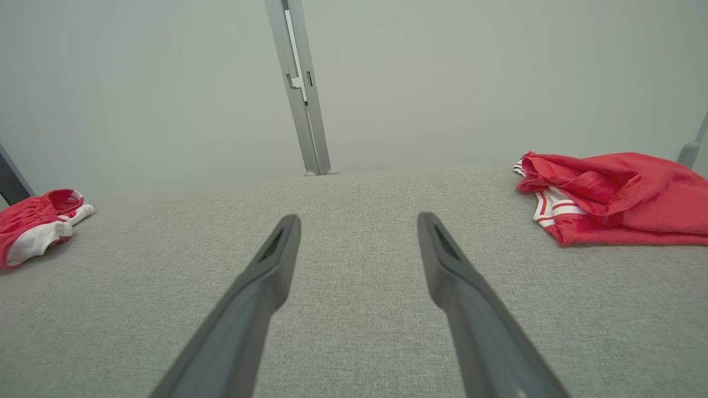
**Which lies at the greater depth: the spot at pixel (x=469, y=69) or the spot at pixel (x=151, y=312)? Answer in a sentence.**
Comparing how far the spot at pixel (x=469, y=69) and the spot at pixel (x=151, y=312) are from the camera, the farther is the spot at pixel (x=469, y=69).

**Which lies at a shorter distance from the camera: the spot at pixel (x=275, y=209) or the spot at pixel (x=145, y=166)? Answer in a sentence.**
Of the spot at pixel (x=275, y=209) and the spot at pixel (x=145, y=166), the one in front from the camera's view is the spot at pixel (x=275, y=209).

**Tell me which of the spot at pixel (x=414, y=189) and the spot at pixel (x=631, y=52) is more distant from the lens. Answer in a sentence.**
Depth comparison of the spot at pixel (x=414, y=189) and the spot at pixel (x=631, y=52): the farther is the spot at pixel (x=631, y=52).

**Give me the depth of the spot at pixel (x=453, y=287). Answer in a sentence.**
Looking through the camera, the spot at pixel (x=453, y=287) is about 79 mm away.

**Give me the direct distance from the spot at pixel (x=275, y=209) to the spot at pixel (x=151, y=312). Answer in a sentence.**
The Euclidean distance from the spot at pixel (x=275, y=209) to the spot at pixel (x=151, y=312) measures 177 mm.

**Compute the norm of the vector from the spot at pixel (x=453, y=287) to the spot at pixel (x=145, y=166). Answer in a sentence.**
The straight-line distance between the spot at pixel (x=453, y=287) and the spot at pixel (x=145, y=166) is 1020 mm.

